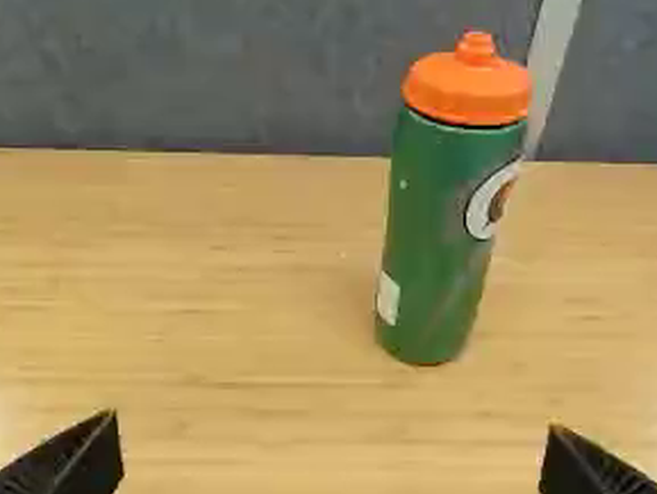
Prompt: Test: the orange lid width greater than 5 cm?
Response: yes

Prompt: So how far is the orange lid at [473, 85] from the logo at [487, 199] in cm?
Response: approx. 6.4 cm

